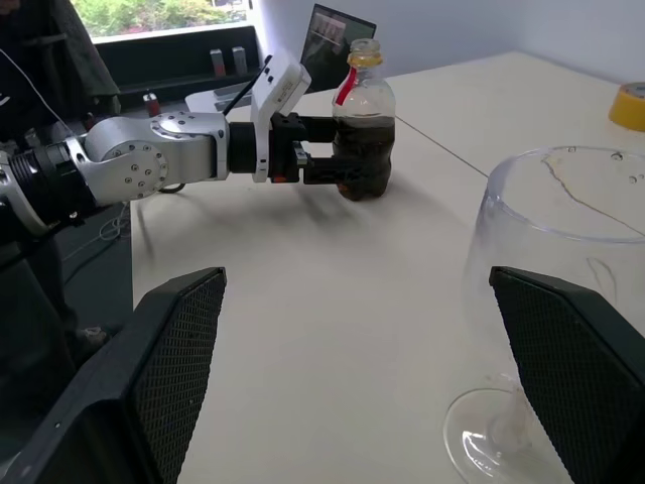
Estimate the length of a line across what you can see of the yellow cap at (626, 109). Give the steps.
Actual size ≈ 5.8 cm
Opposite edges: (626, 85), (626, 127)
Apparent size = 127 - 85 = 42 px
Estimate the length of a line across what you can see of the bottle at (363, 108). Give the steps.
Actual size ≈ 15.9 cm
Opposite edges: (363, 39), (363, 199)
Apparent size = 199 - 39 = 160 px
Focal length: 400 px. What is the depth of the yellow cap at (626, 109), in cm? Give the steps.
Distance = focal length × actual size / apparent size = 400 × 5.8 / 42 = 55.2 cm
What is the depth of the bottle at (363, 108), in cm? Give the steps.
Distance = focal length × actual size / apparent size = 400 × 15.9 / 160 = 39.8 cm
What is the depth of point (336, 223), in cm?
42.2
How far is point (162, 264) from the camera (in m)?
0.39
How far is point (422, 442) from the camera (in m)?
0.24
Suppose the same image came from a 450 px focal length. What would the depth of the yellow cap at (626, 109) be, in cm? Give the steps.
Distance = focal length × actual size / apparent size = 450 × 5.8 / 42 = 62.1 cm
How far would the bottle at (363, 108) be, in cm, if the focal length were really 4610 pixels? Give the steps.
Distance = focal length × actual size / apparent size = 4610 × 15.9 / 160 = 458.1 cm
